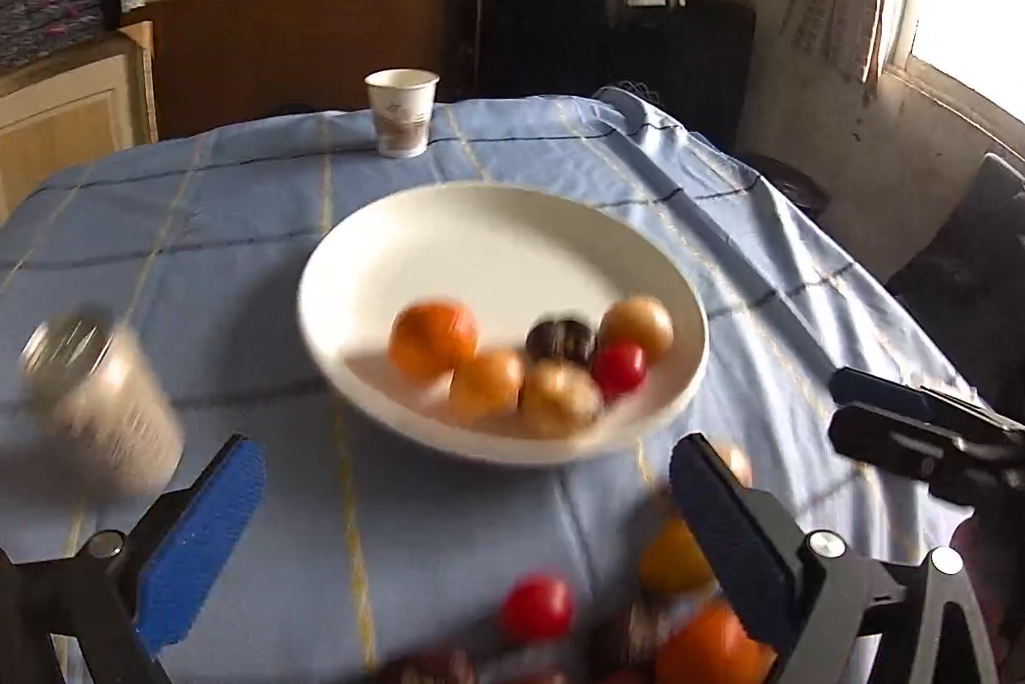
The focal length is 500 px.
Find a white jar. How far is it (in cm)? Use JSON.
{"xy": [106, 401], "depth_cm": 17.0}
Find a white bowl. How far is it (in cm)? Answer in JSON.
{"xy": [498, 255], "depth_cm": 38.2}
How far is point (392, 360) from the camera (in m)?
0.263
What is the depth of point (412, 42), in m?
1.185
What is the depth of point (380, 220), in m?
0.361
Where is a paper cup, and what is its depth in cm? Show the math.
Pixel: (403, 113)
Edge pixels: (370, 113), (433, 113)
Apparent span = 433 - 370 = 63 px
Actual span ~ 6.5 cm
Distance from the camera = focal length * actual span / apparent span = 500 * 6.5 / 63 = 51.6 cm
